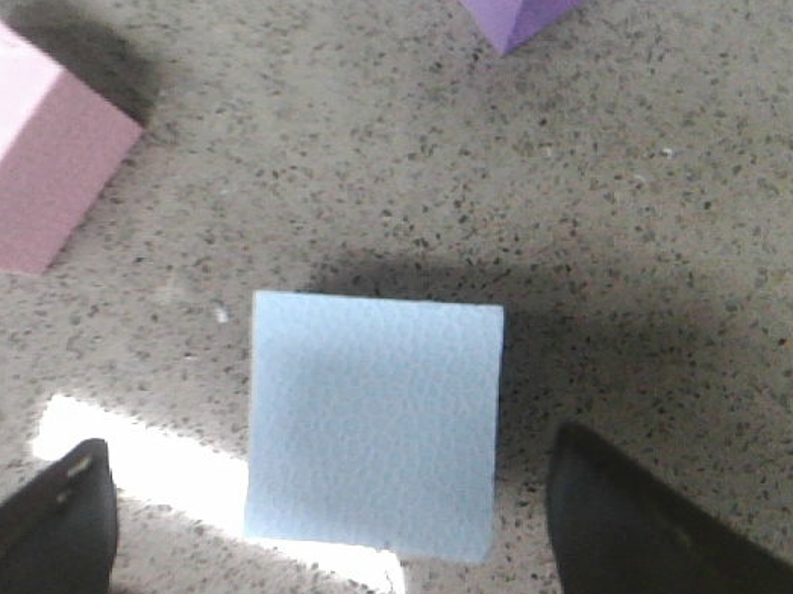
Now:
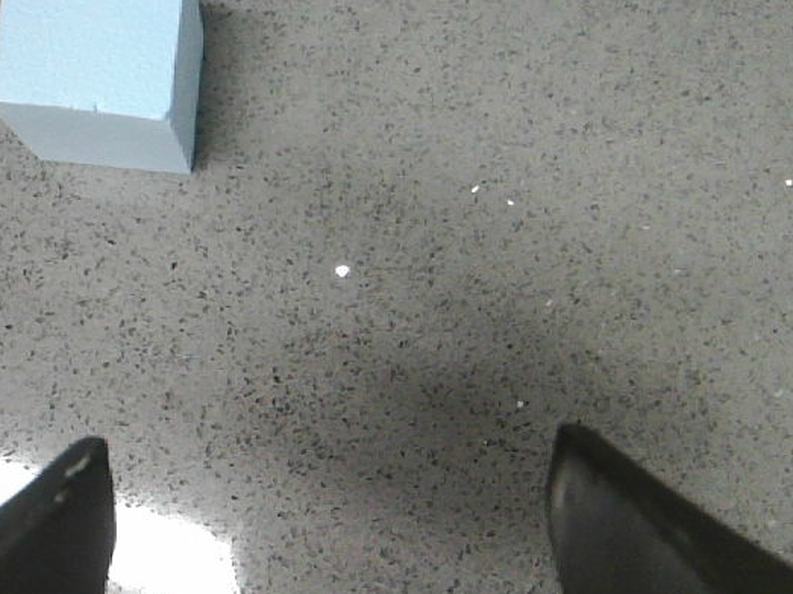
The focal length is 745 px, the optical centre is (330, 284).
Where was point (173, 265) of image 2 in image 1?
out of view
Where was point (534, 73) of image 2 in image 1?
out of view
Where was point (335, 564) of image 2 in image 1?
out of view
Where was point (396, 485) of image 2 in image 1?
out of view
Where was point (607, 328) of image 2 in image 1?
out of view
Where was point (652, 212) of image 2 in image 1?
out of view
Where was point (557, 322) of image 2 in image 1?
out of view
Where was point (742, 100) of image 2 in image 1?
out of view
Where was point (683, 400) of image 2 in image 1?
out of view
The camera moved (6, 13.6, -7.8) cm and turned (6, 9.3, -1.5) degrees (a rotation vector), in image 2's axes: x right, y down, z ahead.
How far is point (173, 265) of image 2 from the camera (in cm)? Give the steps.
In image 1: out of view, so can't triangulate
Estimated depth ≈ 29.7 cm
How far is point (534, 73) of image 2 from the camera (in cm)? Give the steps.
In image 1: out of view, so can't triangulate
Estimated depth ≈ 32.4 cm
